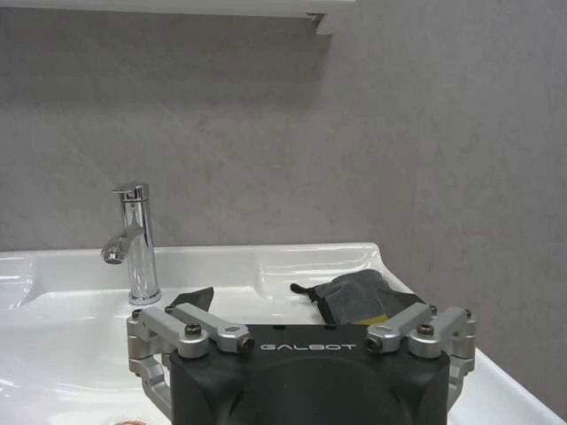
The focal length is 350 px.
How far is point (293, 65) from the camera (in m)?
0.580
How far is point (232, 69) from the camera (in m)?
0.571
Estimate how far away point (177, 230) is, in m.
0.611
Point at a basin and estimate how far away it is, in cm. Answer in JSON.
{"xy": [66, 309], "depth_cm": 52.9}
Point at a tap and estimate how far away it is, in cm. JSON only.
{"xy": [143, 288], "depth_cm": 54.1}
